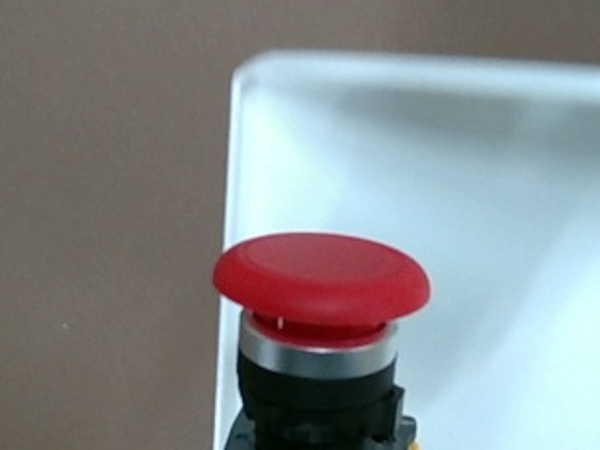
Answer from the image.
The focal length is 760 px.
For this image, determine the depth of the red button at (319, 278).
13 cm
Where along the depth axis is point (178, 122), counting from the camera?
34 cm
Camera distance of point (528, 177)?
27 cm
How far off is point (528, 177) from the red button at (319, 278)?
17 cm
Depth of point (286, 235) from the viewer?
15 cm
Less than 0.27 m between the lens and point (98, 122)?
no
